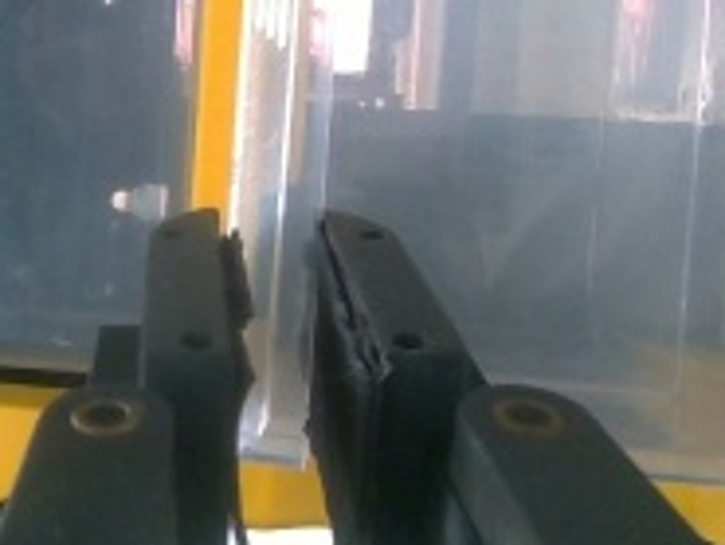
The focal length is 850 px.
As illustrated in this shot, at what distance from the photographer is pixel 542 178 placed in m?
0.14

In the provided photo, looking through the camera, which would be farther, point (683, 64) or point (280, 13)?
point (683, 64)

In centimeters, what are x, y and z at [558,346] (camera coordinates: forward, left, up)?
(13.7, -2.8, -1.1)

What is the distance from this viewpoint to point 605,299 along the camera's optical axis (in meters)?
0.14

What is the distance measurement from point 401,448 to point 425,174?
68 mm

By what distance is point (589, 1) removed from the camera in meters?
0.14

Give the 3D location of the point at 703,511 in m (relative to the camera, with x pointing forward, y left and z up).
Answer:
(0.118, -0.041, -0.029)

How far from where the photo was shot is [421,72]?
5.53 inches

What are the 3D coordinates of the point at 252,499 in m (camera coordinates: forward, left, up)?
(0.117, 0.015, -0.031)

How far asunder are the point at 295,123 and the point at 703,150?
0.07m

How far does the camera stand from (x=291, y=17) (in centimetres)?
10.1

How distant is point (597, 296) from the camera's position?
139 millimetres

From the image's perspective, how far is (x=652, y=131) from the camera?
0.14 metres

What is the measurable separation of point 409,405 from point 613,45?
86mm

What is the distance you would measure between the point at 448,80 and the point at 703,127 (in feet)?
0.12

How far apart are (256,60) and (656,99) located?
0.07 metres

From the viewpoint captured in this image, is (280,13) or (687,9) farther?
(687,9)

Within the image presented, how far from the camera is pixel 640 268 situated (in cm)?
13.9

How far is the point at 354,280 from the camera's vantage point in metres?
0.09

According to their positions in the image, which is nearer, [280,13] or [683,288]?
[280,13]
